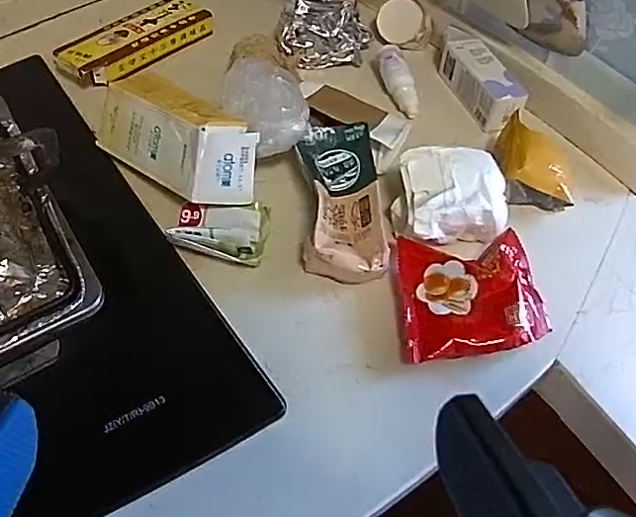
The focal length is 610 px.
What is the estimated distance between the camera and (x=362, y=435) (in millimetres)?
354

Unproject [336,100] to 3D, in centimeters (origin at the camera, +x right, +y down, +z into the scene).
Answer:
(1.7, -12.7, 48.3)

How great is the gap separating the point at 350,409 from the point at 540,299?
0.153 meters

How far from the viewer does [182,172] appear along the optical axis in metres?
0.420

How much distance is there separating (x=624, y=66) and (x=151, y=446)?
18.01 inches

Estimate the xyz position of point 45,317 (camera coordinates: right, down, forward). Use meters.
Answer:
(-0.176, 0.040, 0.369)

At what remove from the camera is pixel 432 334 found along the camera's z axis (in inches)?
15.04

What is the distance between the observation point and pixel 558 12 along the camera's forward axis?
0.457 m

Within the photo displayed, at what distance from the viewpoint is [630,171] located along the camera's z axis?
486 mm

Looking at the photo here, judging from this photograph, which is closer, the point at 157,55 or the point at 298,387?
the point at 298,387

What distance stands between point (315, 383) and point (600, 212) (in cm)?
28.9

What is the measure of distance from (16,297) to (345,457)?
0.779 ft

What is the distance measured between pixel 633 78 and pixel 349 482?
15.23 inches

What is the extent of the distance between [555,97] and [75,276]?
1.409 feet

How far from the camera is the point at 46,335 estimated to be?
36.6 cm

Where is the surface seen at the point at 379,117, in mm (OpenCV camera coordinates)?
(51, -114, 487)

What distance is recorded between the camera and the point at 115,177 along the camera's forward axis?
17.95 inches

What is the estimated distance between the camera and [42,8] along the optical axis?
1.921 feet

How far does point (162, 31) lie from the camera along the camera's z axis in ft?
1.821
